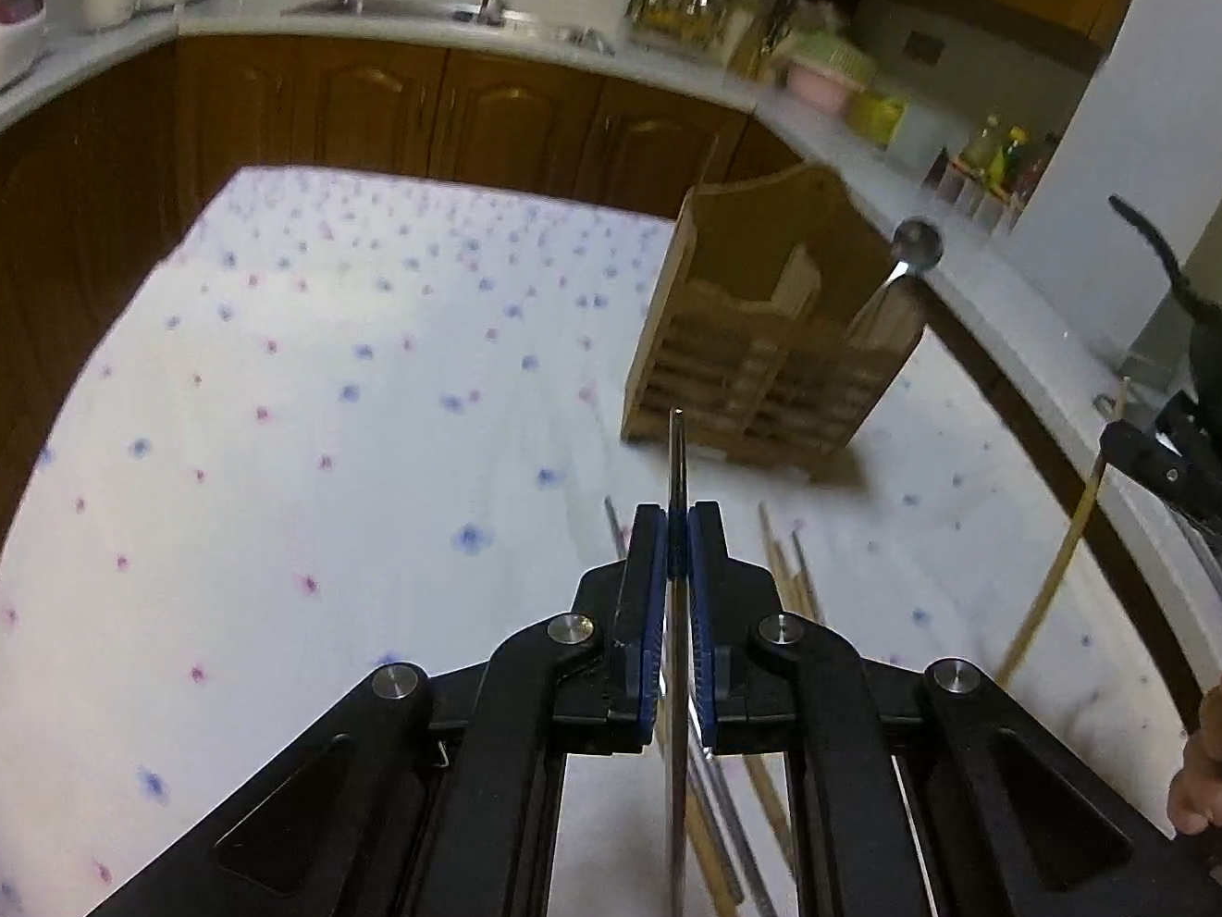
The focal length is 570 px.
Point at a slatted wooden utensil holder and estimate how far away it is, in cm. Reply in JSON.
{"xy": [777, 261], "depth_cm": 33.8}
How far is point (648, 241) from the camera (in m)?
0.56
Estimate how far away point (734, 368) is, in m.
0.31
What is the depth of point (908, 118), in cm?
105.3
